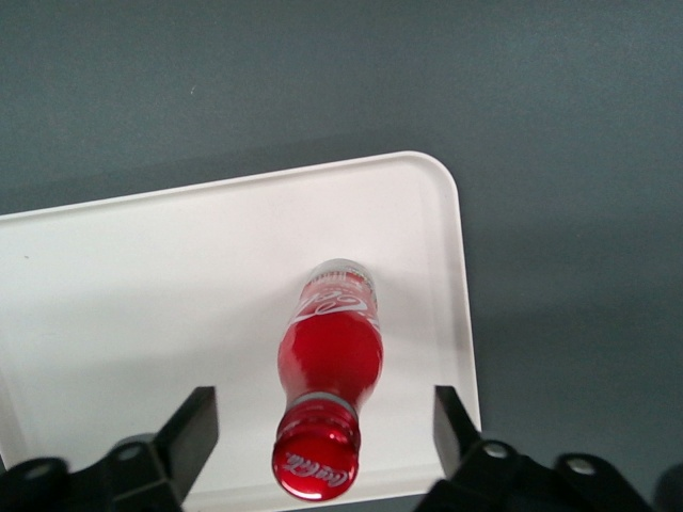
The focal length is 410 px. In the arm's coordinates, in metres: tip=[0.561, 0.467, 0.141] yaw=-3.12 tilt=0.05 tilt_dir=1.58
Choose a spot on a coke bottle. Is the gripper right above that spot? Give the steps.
Coke bottle: at (329, 363)
Where the gripper would land: (320, 397)
Gap right in the picture ≈ 0.003 m
Gap up in the picture ≈ 0.007 m
Picture right, in the arm's axes = (cos(yaw), sin(yaw)) = (cos(-3.12), sin(-3.12)) = (-1.000, -0.022)
Picture up, in the arm's axes = (-sin(yaw), cos(yaw)) = (0.022, -1.000)
Move = gap right · picture right + gap up · picture up = 0.003 · (-1.000, -0.022) + 0.007 · (0.022, -1.000) = (-0.003, -0.007) m
Goal = tip + move = (0.561, 0.467) + (-0.003, -0.007) = (0.558, 0.460) m
Distance to move = √((-0.003)² + (-0.007)²) = 0.008 m
Lined up (within 0.02 m)? 0.008 < 0.02, so yes
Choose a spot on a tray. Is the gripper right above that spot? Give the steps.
Tray: at (160, 309)
Where the gripper would land: (320, 397)
Gap right in the picture ≈ -0.133 m
Gap up in the picture ≈ -0.013 m (measured in the arm's xy plane; from this camera angle, the point appears above the landing spot)
Picture right, in the arm's axes = (cos(yaw), sin(yaw)) = (cos(-3.12), sin(-3.12)) = (-1.000, -0.022)
Picture up, in the arm's axes = (-sin(yaw), cos(yaw)) = (0.022, -1.000)
Move = gap right · picture right + gap up · picture up = -0.133 · (-1.000, -0.022) + (-0.013) · (0.022, -1.000) = (0.133, 0.016) m
Goal = tip + move = (0.561, 0.467) + (0.133, 0.016) = (0.694, 0.483) m
Distance to move = √(0.133² + 0.016²) = 0.134 m
Lined up (within 0.02 m)? 0.134 ≥ 0.02, so no
